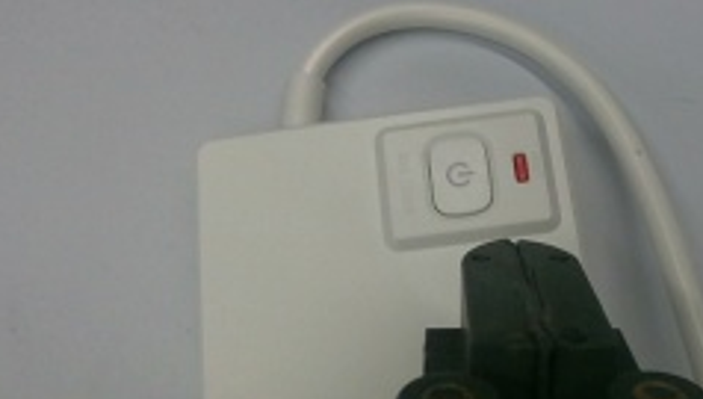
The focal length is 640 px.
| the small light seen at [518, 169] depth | 13.8 centimeters. |
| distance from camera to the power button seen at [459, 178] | 14.0 centimeters. |
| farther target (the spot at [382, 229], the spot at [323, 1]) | The spot at [323, 1]. |
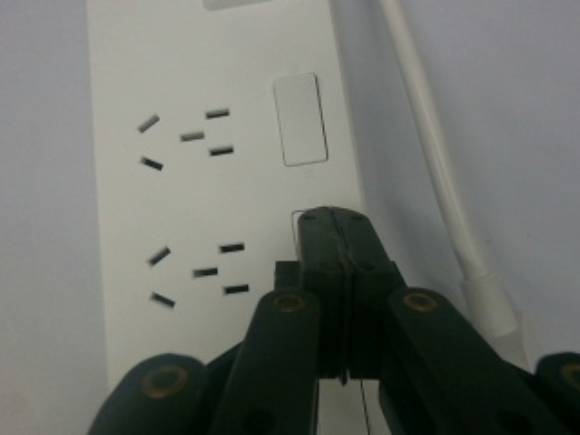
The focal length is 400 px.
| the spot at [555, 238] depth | 13.5 centimeters. |
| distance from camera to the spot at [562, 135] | 14.0 centimeters. |
